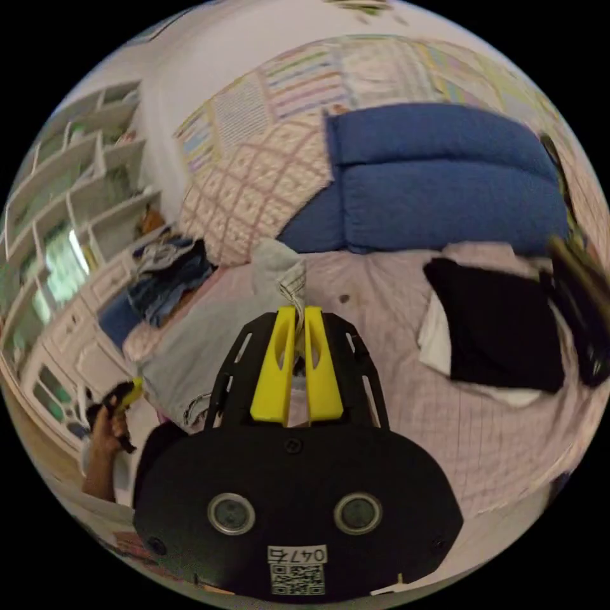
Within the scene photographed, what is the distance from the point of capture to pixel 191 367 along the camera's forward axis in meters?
0.70

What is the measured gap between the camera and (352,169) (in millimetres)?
919

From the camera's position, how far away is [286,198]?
41.64 inches

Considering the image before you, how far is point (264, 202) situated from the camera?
3.674 feet

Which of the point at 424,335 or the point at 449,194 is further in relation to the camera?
the point at 449,194

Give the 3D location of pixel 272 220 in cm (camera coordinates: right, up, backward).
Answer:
(-25.0, 64.1, -115.1)

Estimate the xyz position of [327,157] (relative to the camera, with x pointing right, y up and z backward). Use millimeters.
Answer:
(124, 1015, -916)

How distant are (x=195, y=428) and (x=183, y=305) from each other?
4.036 feet

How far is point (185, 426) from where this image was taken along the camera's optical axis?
0.48m

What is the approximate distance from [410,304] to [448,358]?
284mm

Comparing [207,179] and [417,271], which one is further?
[207,179]

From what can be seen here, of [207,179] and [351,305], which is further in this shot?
[207,179]

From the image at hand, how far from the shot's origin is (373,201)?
88.9 cm

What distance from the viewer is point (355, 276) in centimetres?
89.2

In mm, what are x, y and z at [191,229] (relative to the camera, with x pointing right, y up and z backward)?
(-1268, 898, -1591)

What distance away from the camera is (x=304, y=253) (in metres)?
1.27

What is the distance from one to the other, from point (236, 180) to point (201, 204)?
56.5 centimetres

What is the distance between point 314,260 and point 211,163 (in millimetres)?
1494

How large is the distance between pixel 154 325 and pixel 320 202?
1632 millimetres

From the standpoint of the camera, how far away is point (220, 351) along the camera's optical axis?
2.411ft

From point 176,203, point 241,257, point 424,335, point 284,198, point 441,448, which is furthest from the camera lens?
point 176,203

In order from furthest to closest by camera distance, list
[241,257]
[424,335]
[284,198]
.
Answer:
[241,257] > [284,198] > [424,335]

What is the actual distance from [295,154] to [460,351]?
1.37 m
